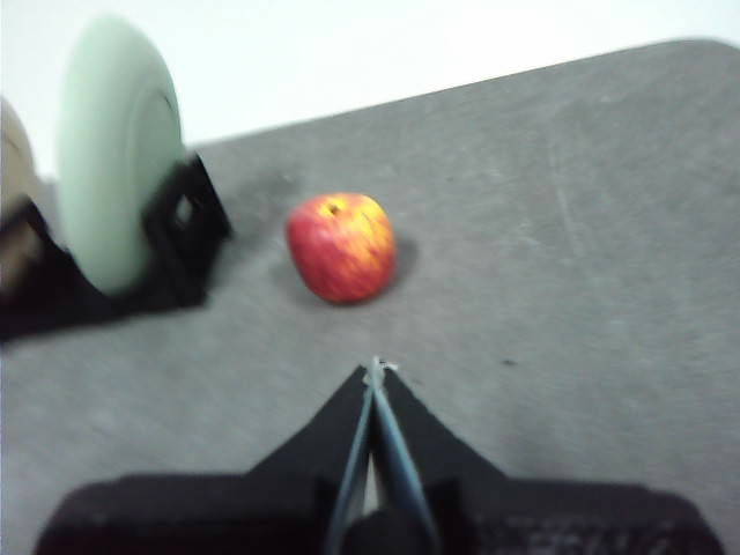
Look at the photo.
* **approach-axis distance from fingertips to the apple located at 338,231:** 21.7 cm.
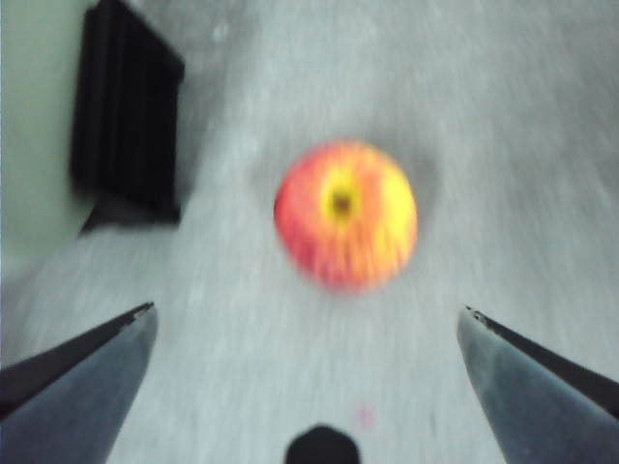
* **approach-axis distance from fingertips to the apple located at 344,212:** 8.9 cm.
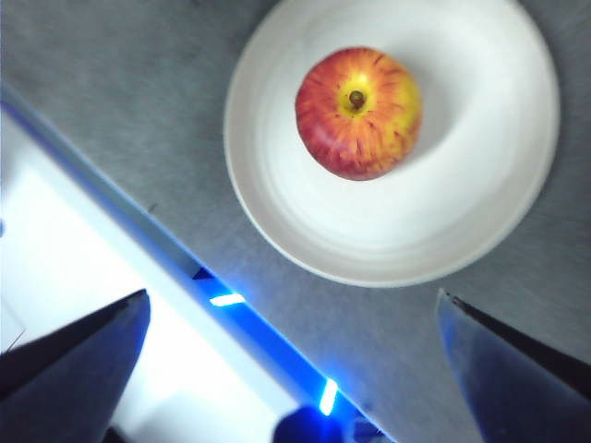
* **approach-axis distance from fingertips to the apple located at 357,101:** 12.0 cm.
